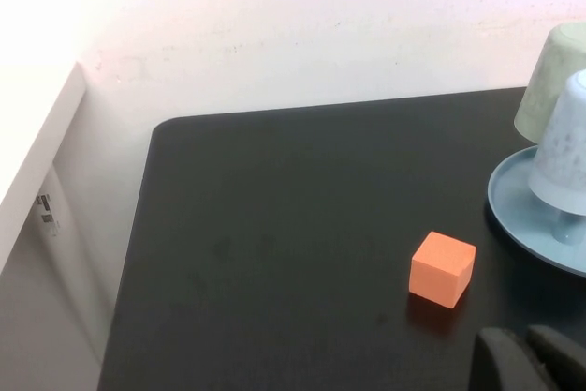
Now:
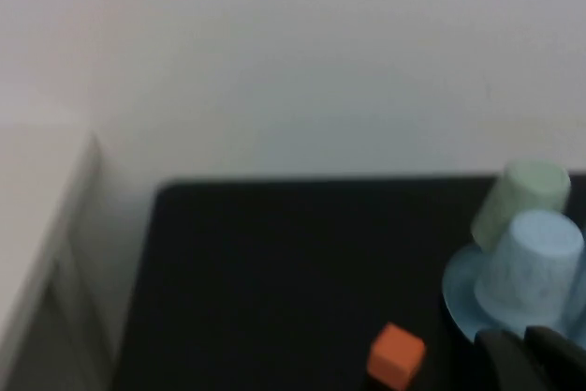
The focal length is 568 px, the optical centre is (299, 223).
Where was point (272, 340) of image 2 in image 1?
[291, 268]
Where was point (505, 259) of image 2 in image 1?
[563, 126]
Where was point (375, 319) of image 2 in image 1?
[411, 235]
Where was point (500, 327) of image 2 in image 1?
[564, 228]
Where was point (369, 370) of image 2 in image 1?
[411, 288]
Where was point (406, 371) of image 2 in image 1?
[457, 276]
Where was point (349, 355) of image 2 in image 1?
[385, 275]
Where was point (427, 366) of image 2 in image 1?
[481, 276]
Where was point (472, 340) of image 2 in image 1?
[530, 245]
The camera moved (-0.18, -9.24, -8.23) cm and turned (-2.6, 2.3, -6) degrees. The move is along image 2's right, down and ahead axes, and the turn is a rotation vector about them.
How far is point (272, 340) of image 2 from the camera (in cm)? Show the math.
Match in image 1: (291, 268)
Lens distortion: small
With the camera's turn undone = (291, 268) rotated by (2.6, -2.3, 6) degrees = (265, 240)
Shift in y = 240 - 340 = -100 px
Pixels from centre = 240 - 223 = 17 px
Depth = (focal length · move down - pixels from centre · move ahead) / shift = (568 · (-9.24) - 17 · (-8.23)) / (-100) = (-5248.32 - (-139.91)) / (-100) = -5108.41 / (-100) = 51.1 cm
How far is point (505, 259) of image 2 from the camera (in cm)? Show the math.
Match in image 1: (563, 126)
Lens distortion: small
With the camera's turn undone = (563, 126) rotated by (2.6, -2.3, 6) degrees = (548, 128)
Shift in y = 128 - 259 = -131 px
Pixels from centre = 128 - 223 = -95 px
Depth = (focal length · move down - pixels from centre · move ahead) / shift = (568 · (-9.24) - (-95) · (-8.23)) / (-131) = (-5248.32 - 781.85) / (-131) = -6030.17 / (-131) = 46.0 cm
